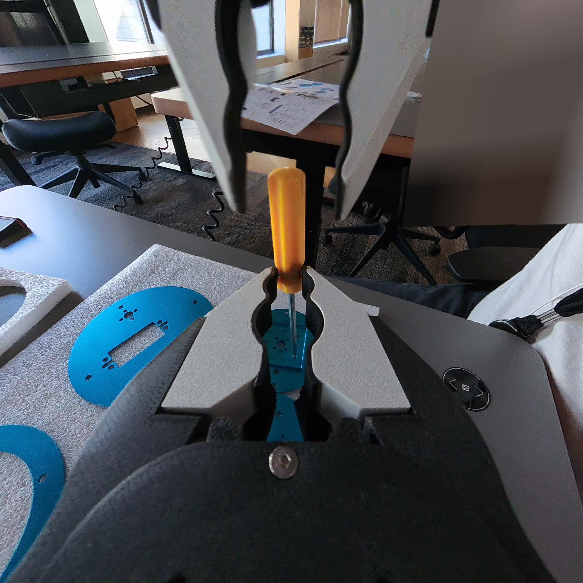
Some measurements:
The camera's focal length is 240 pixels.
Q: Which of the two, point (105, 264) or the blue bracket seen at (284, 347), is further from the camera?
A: Probably point (105, 264).
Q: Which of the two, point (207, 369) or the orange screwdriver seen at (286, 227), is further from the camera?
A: Probably the orange screwdriver seen at (286, 227).
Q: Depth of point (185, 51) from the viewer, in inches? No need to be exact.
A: I'd estimate 3 inches.
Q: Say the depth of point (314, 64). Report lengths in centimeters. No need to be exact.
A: That's 99 centimeters.
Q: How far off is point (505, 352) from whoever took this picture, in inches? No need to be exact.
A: Estimated at 9 inches.
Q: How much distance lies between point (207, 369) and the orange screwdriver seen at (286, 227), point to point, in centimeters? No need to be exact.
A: approx 8 centimeters
